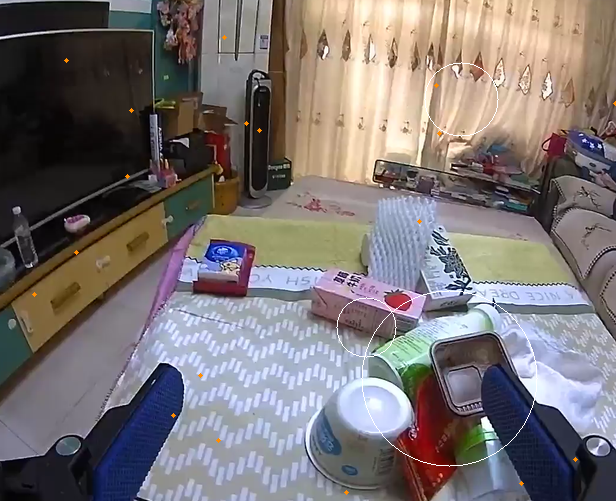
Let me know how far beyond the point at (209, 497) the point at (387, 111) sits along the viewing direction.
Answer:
8.3 ft
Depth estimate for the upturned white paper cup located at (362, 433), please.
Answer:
0.7 ft
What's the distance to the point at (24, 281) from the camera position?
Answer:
3.3 ft
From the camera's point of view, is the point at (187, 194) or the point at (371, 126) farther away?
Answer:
the point at (371, 126)
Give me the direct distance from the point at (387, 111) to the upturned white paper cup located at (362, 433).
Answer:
9.5 ft
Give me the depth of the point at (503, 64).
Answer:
7.4 ft
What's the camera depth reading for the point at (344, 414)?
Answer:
0.8 ft
